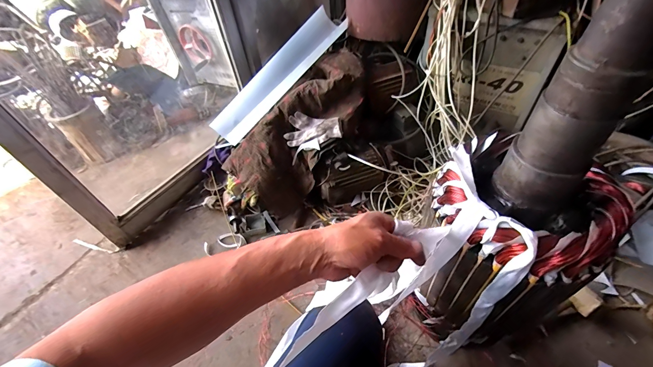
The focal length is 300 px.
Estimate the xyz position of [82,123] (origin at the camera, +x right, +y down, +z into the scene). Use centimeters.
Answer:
(-106.2, -26.0, 132.4)

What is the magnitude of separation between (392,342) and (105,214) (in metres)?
0.97

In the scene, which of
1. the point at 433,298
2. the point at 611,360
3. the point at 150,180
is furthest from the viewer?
the point at 150,180

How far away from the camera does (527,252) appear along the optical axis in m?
0.35

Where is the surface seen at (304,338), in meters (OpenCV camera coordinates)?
(-0.024, 0.172, 0.338)

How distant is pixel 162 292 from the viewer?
0.29 metres

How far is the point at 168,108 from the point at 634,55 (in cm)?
160.2

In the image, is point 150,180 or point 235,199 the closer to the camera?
point 235,199

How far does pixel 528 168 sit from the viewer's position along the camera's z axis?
14.06 inches

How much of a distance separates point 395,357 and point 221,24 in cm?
121.9

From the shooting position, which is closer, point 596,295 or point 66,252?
point 596,295

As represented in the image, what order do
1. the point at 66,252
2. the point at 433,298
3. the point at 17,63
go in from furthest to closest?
the point at 17,63
the point at 66,252
the point at 433,298

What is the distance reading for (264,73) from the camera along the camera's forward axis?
3.601ft

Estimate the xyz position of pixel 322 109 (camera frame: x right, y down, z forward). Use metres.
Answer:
(-0.016, -0.260, 1.075)

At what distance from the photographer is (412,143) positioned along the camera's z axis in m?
1.18

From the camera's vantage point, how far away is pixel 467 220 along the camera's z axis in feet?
1.25

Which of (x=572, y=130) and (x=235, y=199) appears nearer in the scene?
(x=572, y=130)

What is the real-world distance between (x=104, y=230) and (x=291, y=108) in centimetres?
74.9

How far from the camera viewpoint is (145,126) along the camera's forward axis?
3.343 feet

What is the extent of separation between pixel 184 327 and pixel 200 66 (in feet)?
4.57

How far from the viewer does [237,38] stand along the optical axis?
1181 millimetres

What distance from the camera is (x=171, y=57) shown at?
5.414ft

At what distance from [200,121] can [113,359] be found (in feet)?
3.78
